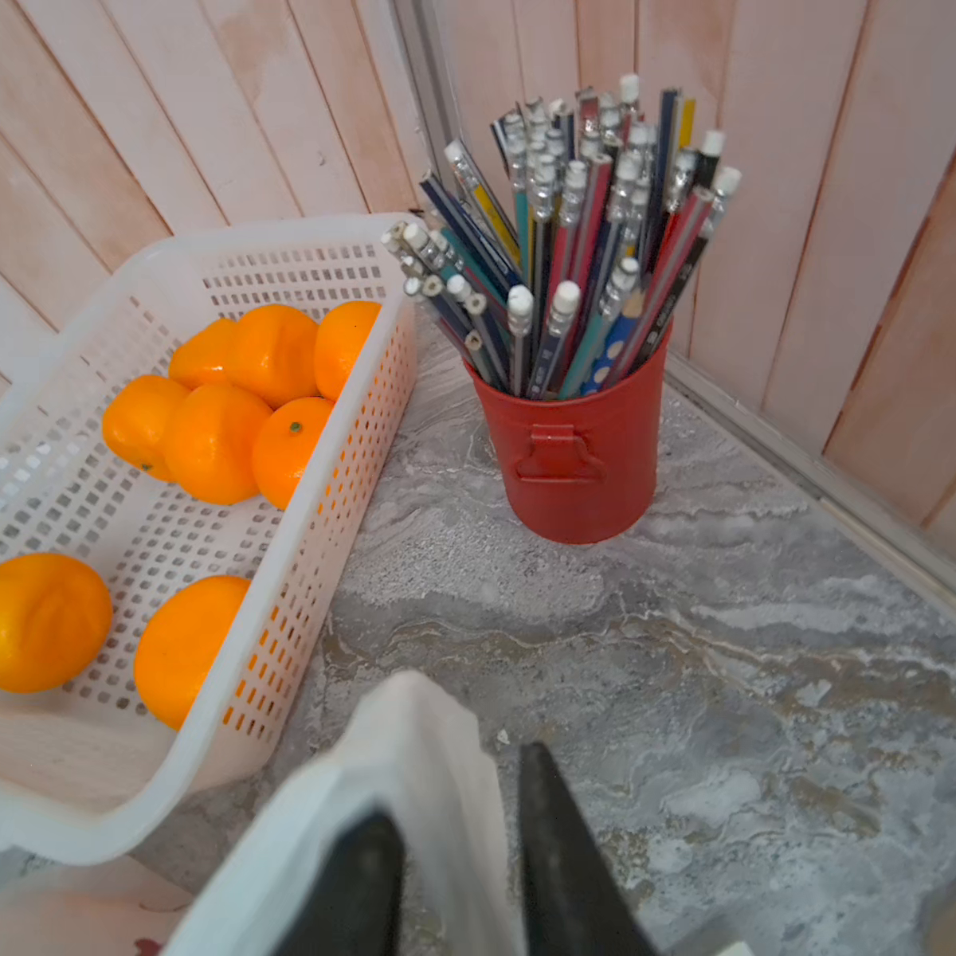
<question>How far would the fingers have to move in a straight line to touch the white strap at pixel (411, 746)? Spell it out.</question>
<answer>twelve millimetres</answer>
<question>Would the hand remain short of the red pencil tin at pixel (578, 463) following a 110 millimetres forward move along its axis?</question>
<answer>yep</answer>
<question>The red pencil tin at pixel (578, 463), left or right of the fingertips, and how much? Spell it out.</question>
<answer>right: fifty millimetres</answer>
